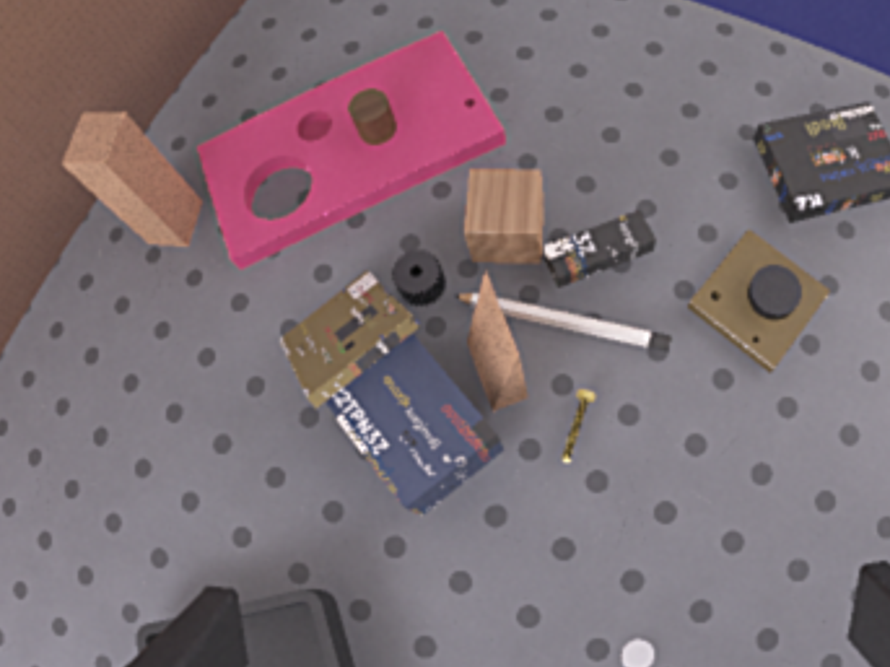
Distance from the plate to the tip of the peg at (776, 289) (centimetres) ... 1.0
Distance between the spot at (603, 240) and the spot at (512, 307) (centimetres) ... 7.3
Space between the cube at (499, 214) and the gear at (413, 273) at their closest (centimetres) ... 2.1
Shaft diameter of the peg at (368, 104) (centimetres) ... 2.9
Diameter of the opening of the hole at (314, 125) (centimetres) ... 2.8
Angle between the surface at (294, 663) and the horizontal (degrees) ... 0
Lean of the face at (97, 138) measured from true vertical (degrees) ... 89
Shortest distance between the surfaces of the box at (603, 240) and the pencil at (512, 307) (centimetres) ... 1.7
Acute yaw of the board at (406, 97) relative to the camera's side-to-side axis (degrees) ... 24
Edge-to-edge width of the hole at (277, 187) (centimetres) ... 5.4
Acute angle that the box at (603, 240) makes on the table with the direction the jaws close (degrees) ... 19
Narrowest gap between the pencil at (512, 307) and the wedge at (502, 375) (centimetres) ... 0.8
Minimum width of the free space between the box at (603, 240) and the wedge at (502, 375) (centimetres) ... 4.5
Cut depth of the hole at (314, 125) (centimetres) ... 1.3
